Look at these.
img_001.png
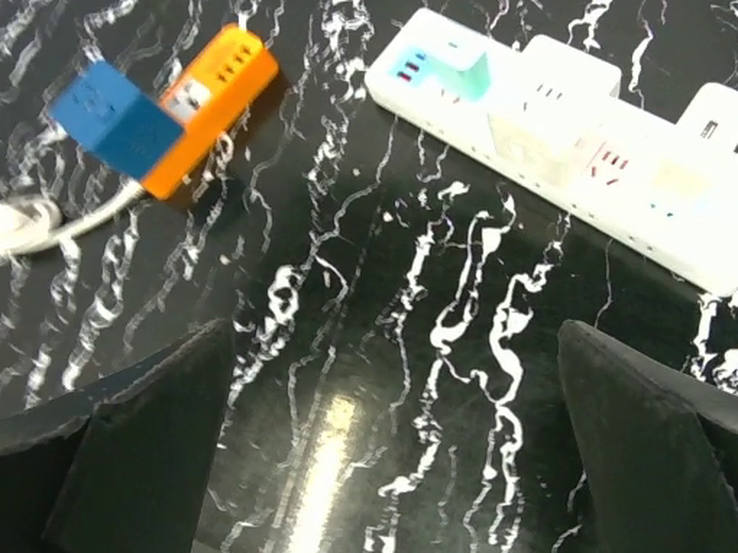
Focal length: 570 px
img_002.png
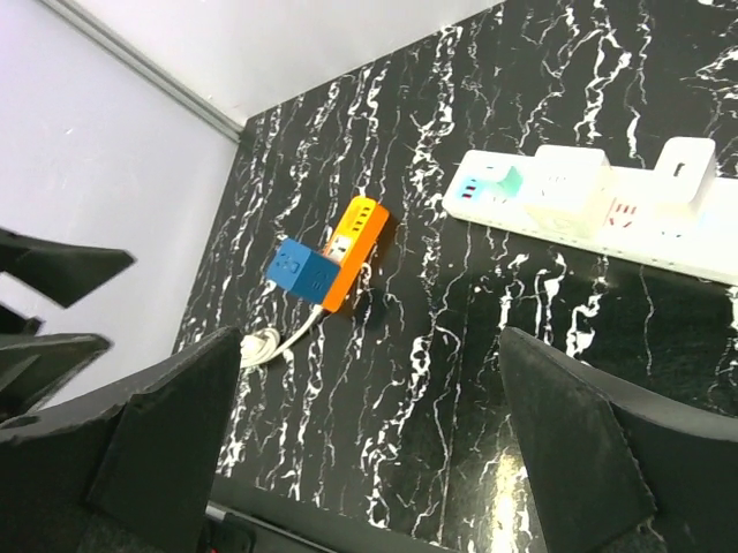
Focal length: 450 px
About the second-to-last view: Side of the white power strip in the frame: right.
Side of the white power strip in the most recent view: right.
